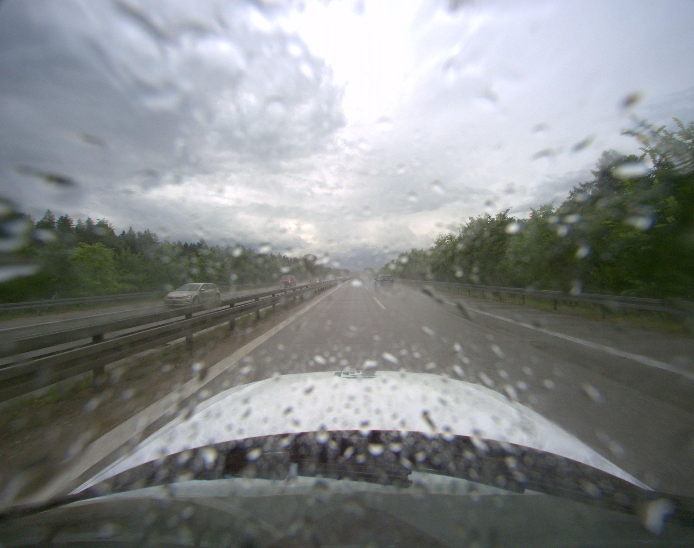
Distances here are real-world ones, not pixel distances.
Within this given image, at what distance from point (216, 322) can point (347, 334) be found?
10.3ft

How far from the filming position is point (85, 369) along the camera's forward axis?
3.21m

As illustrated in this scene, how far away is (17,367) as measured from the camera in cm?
305

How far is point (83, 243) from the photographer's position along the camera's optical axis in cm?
1883

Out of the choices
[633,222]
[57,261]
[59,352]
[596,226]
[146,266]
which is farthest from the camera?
[146,266]

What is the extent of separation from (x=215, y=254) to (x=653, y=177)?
3871 centimetres

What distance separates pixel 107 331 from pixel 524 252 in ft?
59.9

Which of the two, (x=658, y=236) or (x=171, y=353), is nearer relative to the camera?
(x=171, y=353)

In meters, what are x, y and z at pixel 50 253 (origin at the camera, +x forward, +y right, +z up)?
(16.59, -19.28, 1.20)

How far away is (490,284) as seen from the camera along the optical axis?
22.6 meters

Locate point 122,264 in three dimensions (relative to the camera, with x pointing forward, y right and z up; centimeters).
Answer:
(2156, -1905, 66)

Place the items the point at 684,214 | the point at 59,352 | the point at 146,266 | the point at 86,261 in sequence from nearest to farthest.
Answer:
the point at 59,352 → the point at 684,214 → the point at 86,261 → the point at 146,266

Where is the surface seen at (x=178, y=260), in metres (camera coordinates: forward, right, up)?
(27.42, -18.33, 1.24)

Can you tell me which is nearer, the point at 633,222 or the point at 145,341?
the point at 145,341

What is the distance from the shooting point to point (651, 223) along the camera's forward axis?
855cm

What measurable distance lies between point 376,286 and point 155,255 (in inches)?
914

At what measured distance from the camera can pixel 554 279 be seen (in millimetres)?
14624

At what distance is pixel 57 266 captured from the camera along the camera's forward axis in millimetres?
16767

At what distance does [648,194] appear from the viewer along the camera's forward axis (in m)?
8.38

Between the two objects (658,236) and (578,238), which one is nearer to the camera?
(658,236)

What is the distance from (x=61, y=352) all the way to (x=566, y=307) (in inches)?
577

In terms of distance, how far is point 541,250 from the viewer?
15.3 meters

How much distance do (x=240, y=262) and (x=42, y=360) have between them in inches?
1641
